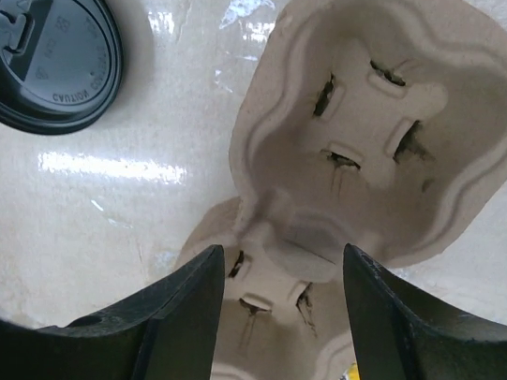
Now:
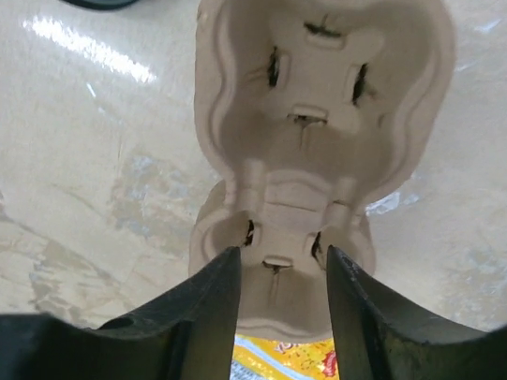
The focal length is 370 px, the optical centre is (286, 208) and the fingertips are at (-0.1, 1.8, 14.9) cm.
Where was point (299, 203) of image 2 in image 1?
[317, 249]
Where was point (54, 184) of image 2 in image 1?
[92, 305]
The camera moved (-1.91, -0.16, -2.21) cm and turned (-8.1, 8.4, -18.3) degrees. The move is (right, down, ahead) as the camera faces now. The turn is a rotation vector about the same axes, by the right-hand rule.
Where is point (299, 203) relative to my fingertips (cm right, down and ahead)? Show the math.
Match in image 1: (317, 249)
Lens distortion: small
With the camera's turn undone = (317, 249) rotated by (8.1, -8.4, 18.3) degrees = (257, 196)
Parallax in x = 257 − 299 = -42 px
Pixels from centre = 257 − 286 = -29 px
Depth = (focal length × move right − pixels from centre × move ahead) ÷ parallax = (370 × (-1.91) − (-29) × (-2.21)) ÷ (-42) = (-706.7 − 64.09) ÷ (-42) = -770.79 ÷ (-42) = 18.4 cm
Right of the camera = (x − centre x) × depth ÷ focal length = (299 − 286) × 18.4 ÷ 370 = 0.6 cm
Down from the camera = (y − centre y) × depth ÷ focal length = (203 − 208) × 18.4 ÷ 370 = -0.2 cm
Offset = (right, down, depth) − fingertips = (0.6, -0.2, 18.4) − (-0.1, 1.8, 14.9) = (0.7, -2.0, 3.5) cm
Between the fingers? no
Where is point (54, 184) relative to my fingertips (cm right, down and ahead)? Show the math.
Match in image 1: (92, 305)
Lens distortion: small
With the camera's turn undone = (92, 305) rotated by (8.1, -8.4, 18.3) degrees = (6, 179)
Parallax in x = 6 − 54 = -48 px
Pixels from centre = 6 − 286 = -280 px
Depth = (focal length × move right − pixels from centre × move ahead) ÷ parallax = (370 × (-1.91) − (-280) × (-2.21)) ÷ (-48) = (-706.7 − 618.8) ÷ (-48) = -1325.5 ÷ (-48) = 27.6 cm
Right of the camera ≈ -17.5 cm
Down from the camera ≈ -1.8 cm
Offset = (right, down, depth) − fingertips = (-17.5, -1.8, 27.6) − (-0.1, 1.8, 14.9) = (-17.4, -3.6, 12.7) cm
Between the fingers? no
